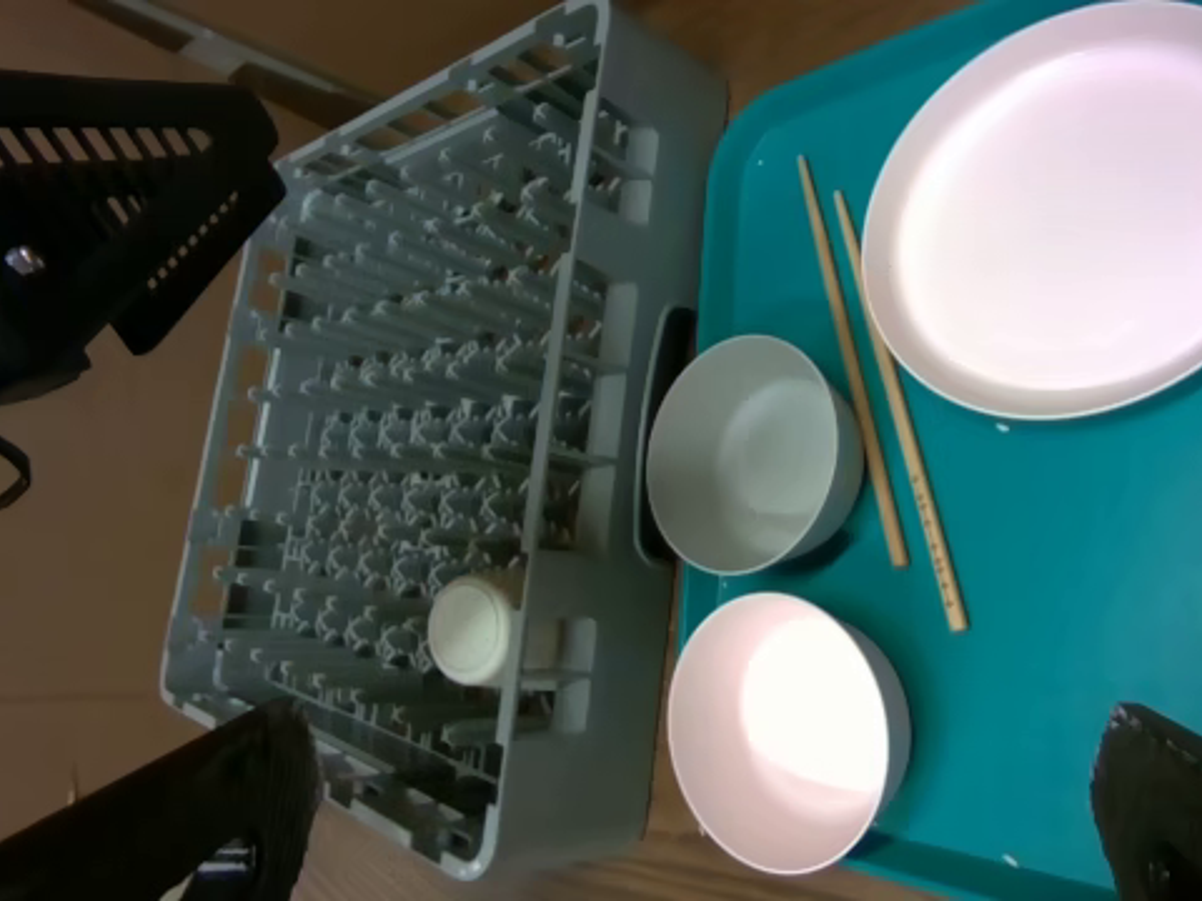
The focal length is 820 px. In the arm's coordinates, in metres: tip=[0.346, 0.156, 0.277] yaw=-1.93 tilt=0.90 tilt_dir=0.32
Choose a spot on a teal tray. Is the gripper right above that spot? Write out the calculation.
Teal tray: at (1185, 616)
Spot straight below the gripper: (1160, 675)
Gap right in the image: about 0.011 m
Gap up in the image: about 0.021 m
Image right, in the arm's axes = (cos(yaw), sin(yaw)) = (cos(-1.93), sin(-1.93)) = (-0.352, -0.936)
Image up, in the arm's axes = (-sin(yaw), cos(yaw)) = (0.936, -0.352)
Move = gap right * image right + gap up * image up = 0.011 * (-0.352, -0.936) + 0.021 * (0.936, -0.352) = (0.016, -0.018) m
Goal = tip + move = (0.346, 0.156) + (0.016, -0.018) = (0.362, 0.138) m
Distance to move = sqrt(0.016^2 + (-0.018)^2) = 0.024 m
Lined up (within 0.02 m)? 0.024 >= 0.02, so no
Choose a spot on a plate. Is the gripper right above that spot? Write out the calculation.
Plate: at (1095, 201)
Spot straight below the gripper: (1160, 675)
Gap right in the image: about -0.003 m
Gap up in the image: about 0.201 m
Image right, in the arm's axes = (cos(yaw), sin(yaw)) = (cos(-1.93), sin(-1.93)) = (-0.352, -0.936)
Image up, in the arm's axes = (-sin(yaw), cos(yaw)) = (0.936, -0.352)
Move = gap right * image right + gap up * image up = -0.003 * (-0.352, -0.936) + 0.201 * (0.936, -0.352) = (0.189, -0.068) m
Goal = tip + move = (0.346, 0.156) + (0.189, -0.068) = (0.535, 0.088) m
Distance to move = sqrt(0.189^2 + (-0.068)^2) = 0.201 m
Lined up (within 0.02 m)? 0.201 >= 0.02, so no
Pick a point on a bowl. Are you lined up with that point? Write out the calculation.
Bowl: at (755, 454)
Spot straight below the gripper: (1160, 675)
Gap right in the image: about -0.190 m
Gap up in the image: about 0.113 m
Image right, in the arm's axes = (cos(yaw), sin(yaw)) = (cos(-1.93), sin(-1.93)) = (-0.352, -0.936)
Image up, in the arm's axes = (-sin(yaw), cos(yaw)) = (0.936, -0.352)
Move = gap right * image right + gap up * image up = -0.190 * (-0.352, -0.936) + 0.113 * (0.936, -0.352) = (0.173, 0.138) m
Goal = tip + move = (0.346, 0.156) + (0.173, 0.138) = (0.519, 0.294) m
Distance to move = sqrt(0.173^2 + 0.138^2) = 0.221 m
Lined up (within 0.02 m)? 0.221 >= 0.02, so no
